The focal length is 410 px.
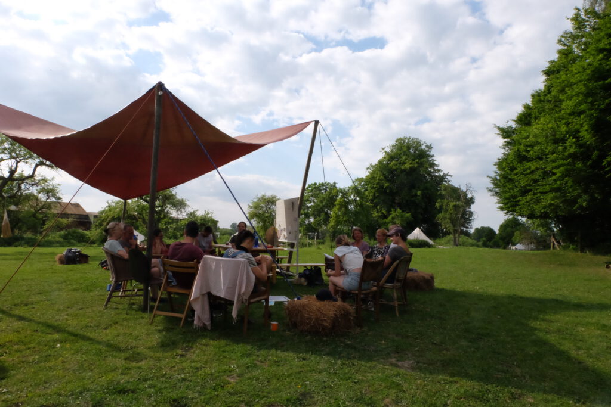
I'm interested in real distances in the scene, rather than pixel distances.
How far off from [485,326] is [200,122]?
17.6 feet

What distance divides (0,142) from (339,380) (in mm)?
25106

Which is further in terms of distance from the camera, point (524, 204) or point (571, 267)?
point (524, 204)

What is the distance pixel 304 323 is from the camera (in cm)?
466

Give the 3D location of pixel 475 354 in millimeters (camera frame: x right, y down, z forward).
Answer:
(1748, 1555, 4215)

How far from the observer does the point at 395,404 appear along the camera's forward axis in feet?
9.93

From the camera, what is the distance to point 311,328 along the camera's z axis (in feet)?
15.2

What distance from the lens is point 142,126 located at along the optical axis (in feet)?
24.0

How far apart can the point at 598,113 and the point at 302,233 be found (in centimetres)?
3372

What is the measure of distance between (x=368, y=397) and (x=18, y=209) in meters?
33.7

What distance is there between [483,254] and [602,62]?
9.64 meters

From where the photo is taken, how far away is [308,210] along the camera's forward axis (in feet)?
162

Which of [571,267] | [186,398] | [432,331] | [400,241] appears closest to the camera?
[186,398]

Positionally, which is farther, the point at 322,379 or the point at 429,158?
the point at 429,158

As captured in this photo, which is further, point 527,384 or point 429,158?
point 429,158

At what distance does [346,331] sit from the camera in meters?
4.86

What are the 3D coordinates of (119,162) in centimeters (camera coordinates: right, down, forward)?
(-396, -88, 875)

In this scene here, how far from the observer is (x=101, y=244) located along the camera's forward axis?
27.4m

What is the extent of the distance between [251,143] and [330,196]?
38.2m

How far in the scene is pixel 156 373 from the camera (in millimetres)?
3432

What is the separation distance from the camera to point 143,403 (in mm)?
2895

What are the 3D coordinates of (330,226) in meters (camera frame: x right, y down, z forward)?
(1.73, 1.59, 28.02)

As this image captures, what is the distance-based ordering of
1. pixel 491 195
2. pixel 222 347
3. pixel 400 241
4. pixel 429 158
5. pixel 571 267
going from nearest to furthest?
pixel 222 347 → pixel 400 241 → pixel 571 267 → pixel 491 195 → pixel 429 158
